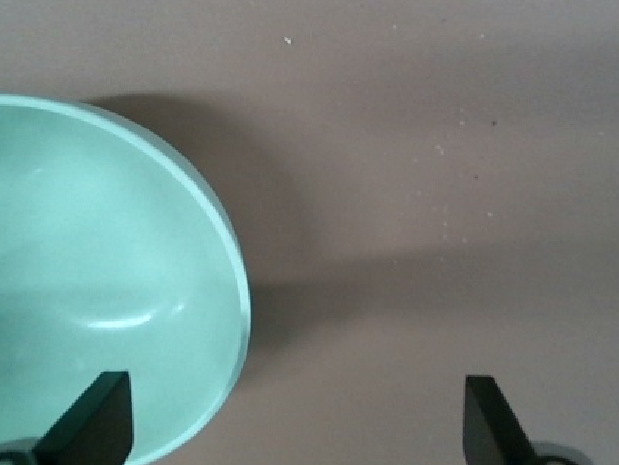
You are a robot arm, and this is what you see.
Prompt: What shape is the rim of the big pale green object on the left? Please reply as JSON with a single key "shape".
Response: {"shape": "round"}

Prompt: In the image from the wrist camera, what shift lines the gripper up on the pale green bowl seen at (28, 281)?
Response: Shift 114 millimeters left and 11 millimeters up.

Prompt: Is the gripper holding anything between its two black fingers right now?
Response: no, nothing is gripped

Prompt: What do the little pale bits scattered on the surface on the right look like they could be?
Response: small crumbs or specks

